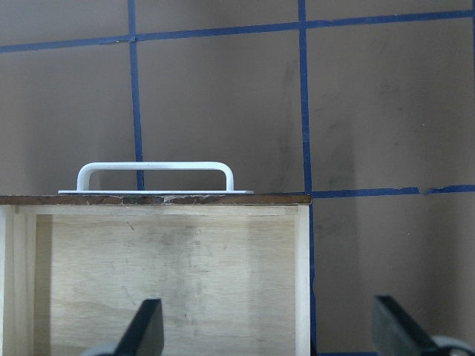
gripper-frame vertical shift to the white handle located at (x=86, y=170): 4.7 centimeters up
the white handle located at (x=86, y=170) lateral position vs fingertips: 17.5 centimeters left
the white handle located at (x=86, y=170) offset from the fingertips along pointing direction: 21.0 centimeters
